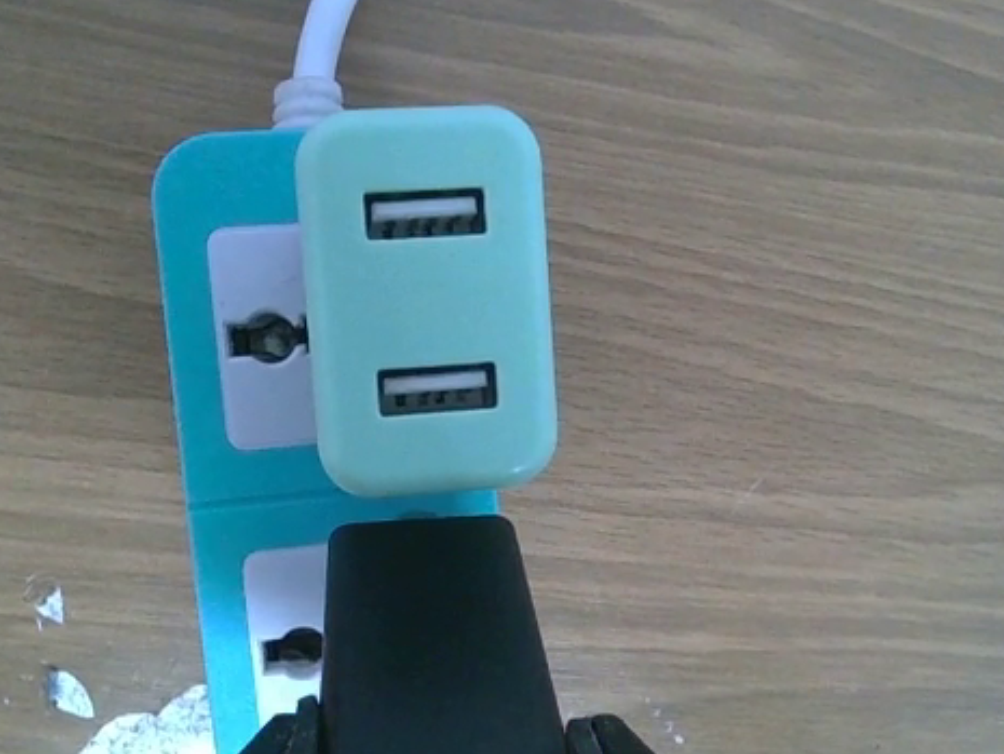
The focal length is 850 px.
Q1. Tell me how far into the scene the teal power strip sits, measured from the camera. Answer in m.
A1. Depth: 0.122 m.

Q2. Tell me how far into the scene the mint green USB adapter sits, measured from the camera. Answer in m.
A2. Depth: 0.084 m.

Q3. From this photo, how wide is the mint green USB adapter? Answer in m.
A3. Around 0.024 m across.

Q4. Okay, and how long is the mint green USB adapter? Answer in m.
A4. 0.038 m, roughly.

